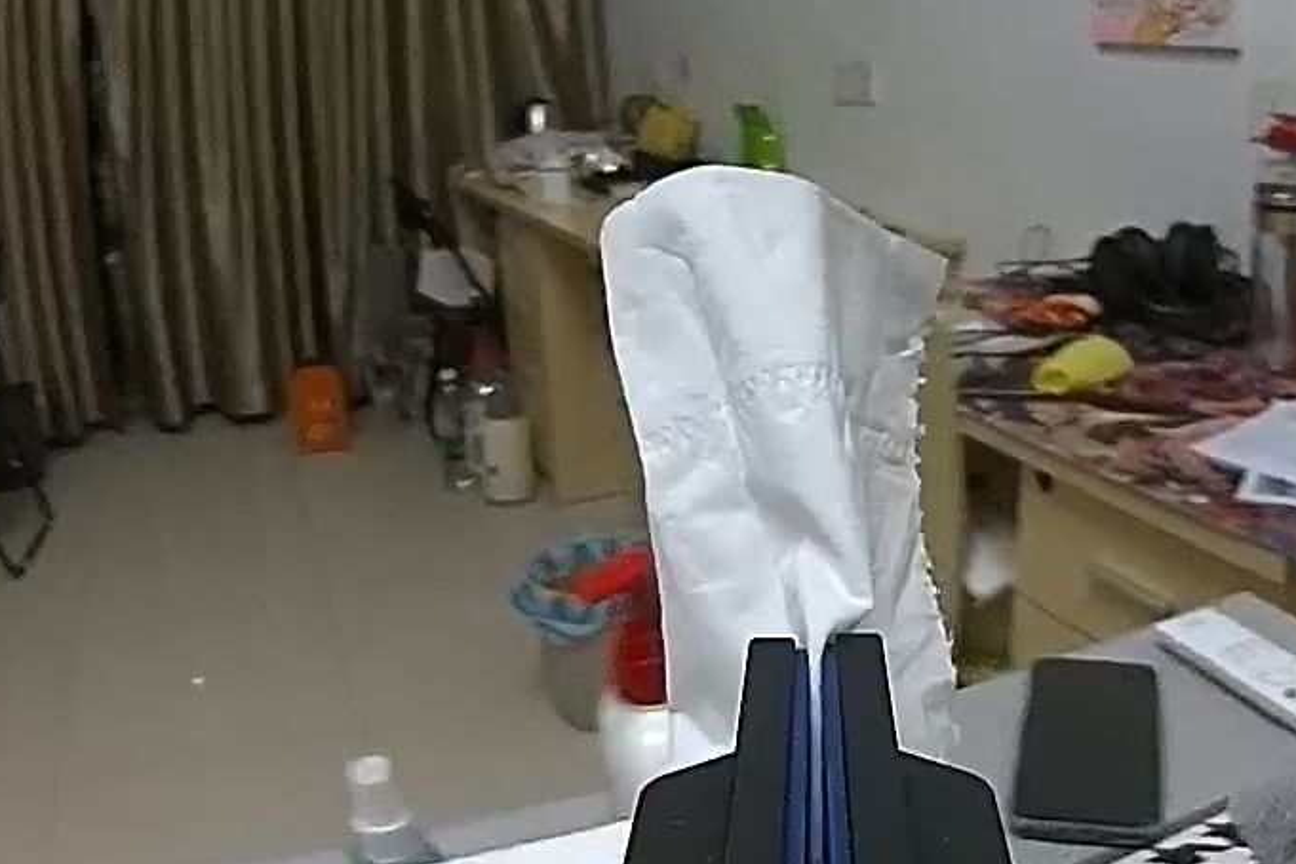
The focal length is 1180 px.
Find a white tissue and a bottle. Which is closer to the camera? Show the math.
White tissue: pixel (762, 307), depth ~ 14.0 cm
Bottle: pixel (381, 832), depth ~ 36.8 cm
Comparison: 14.0 < 36.8
Closer: white tissue
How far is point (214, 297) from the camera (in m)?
3.24
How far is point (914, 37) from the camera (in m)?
2.11
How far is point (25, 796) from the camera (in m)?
1.50
